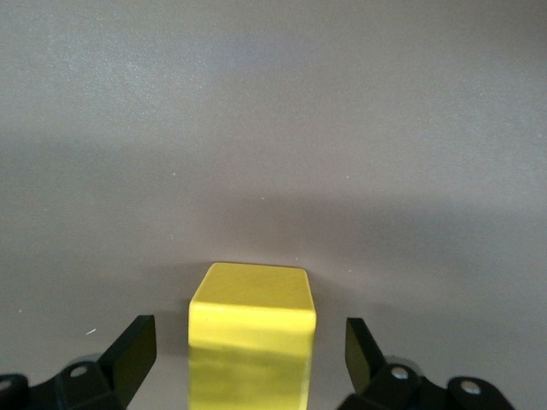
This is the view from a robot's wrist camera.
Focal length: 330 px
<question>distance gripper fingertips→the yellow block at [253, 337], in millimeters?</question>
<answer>35</answer>
